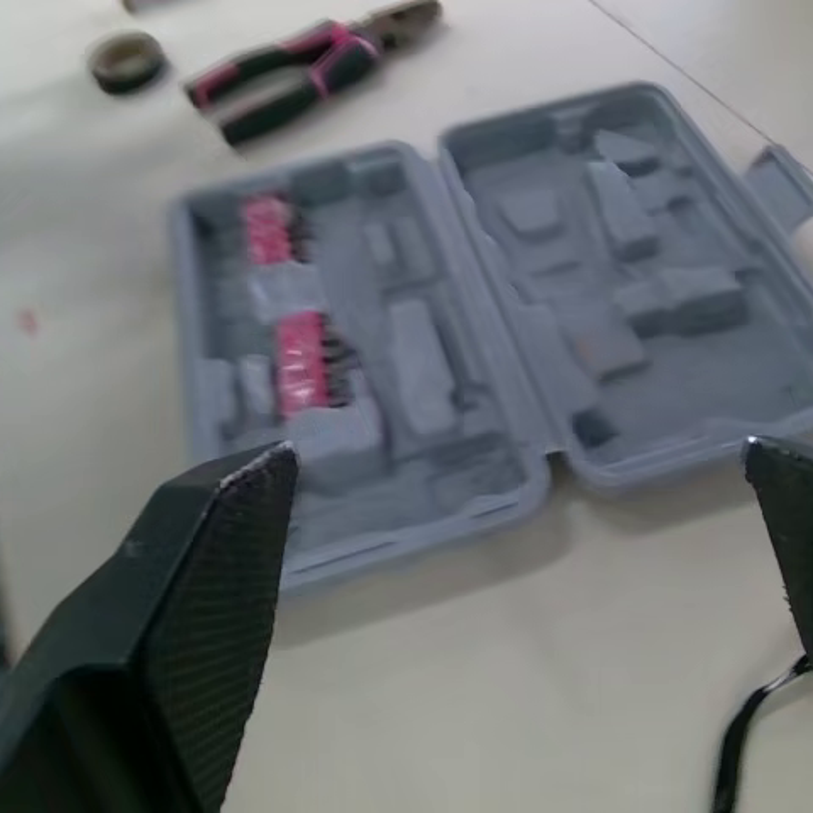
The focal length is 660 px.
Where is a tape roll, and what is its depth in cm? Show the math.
Location: (131, 63)
Opposite edges: (94, 78), (160, 45)
Apparent size = √((160 − 94)² + (78 − 45)²) = 74 px
True size ≈ 4.3 cm
Distance = focal length × true size / apparent size = 660 × 4.3 / 74 = 38.4 cm
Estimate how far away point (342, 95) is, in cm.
35.7
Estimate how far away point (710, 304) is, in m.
0.268
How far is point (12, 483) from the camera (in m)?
0.245
